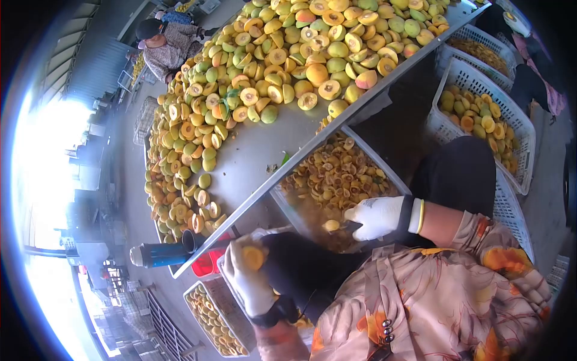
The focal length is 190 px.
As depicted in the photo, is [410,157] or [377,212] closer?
[377,212]

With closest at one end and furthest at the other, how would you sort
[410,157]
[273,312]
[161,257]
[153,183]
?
[273,312] < [161,257] < [410,157] < [153,183]

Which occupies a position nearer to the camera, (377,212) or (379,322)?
(379,322)

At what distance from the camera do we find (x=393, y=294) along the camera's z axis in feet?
0.660

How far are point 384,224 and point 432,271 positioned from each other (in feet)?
0.426

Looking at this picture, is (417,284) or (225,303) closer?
(417,284)

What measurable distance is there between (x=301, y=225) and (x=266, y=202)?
411 millimetres

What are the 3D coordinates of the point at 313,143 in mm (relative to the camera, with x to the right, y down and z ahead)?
(38, -102, 430)

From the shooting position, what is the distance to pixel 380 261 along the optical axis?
292 mm

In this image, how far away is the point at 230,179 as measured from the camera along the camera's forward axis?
606mm

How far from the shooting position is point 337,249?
57.4cm

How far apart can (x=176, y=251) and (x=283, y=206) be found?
46.6 cm

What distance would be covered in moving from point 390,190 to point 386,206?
29.2 cm

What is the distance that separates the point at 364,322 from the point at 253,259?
243mm

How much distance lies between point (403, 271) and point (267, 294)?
0.831 ft

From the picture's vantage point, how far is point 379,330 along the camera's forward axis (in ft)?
0.535

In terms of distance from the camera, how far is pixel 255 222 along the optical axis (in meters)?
1.035

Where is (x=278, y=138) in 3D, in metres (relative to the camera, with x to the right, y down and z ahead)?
(-0.054, -0.142, 0.533)

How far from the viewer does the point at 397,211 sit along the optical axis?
0.287 meters

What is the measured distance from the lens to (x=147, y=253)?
48.3 centimetres

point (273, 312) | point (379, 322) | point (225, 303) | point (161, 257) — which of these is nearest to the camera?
point (379, 322)

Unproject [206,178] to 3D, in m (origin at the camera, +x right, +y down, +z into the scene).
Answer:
(-0.342, -0.030, 0.641)

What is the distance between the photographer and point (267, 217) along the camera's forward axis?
3.282 ft
